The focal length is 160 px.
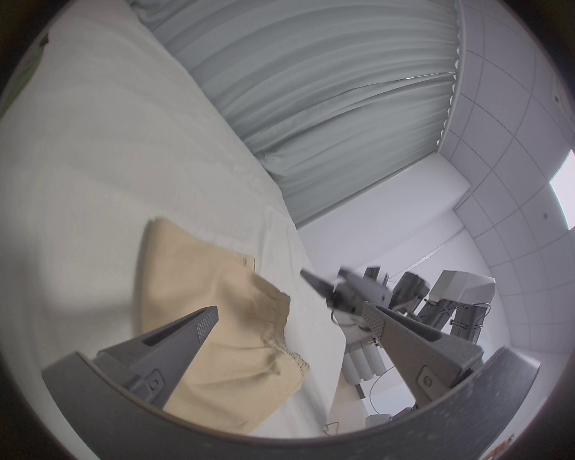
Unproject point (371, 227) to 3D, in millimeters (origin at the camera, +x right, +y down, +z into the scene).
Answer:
(1101, -39, 1883)

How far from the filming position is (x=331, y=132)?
1.155m

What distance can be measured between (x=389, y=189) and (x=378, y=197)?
216mm

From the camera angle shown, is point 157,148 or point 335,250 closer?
point 157,148

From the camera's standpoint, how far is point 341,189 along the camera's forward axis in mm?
1815

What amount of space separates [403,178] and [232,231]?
2.463 m

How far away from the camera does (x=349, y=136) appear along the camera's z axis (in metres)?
1.224

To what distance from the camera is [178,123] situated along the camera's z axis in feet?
0.976

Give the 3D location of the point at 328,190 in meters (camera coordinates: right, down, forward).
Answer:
(0.487, -0.473, 1.756)

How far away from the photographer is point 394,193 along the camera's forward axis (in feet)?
6.081

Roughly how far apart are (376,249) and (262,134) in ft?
5.903

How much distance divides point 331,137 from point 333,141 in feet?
0.163

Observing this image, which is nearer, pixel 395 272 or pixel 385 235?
pixel 385 235

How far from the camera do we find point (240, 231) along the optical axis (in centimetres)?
37.2

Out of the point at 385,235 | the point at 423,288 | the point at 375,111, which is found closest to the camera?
the point at 423,288

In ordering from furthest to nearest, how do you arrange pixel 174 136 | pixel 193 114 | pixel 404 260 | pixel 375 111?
pixel 404 260 > pixel 375 111 > pixel 193 114 > pixel 174 136

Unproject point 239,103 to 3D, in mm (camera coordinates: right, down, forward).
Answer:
(-308, -817, 803)

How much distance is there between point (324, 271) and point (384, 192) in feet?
4.499

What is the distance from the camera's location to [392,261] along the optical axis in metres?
2.142

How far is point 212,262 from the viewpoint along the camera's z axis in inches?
8.31

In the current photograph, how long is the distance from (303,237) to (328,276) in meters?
0.628

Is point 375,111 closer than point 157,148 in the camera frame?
No

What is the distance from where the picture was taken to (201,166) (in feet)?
1.101
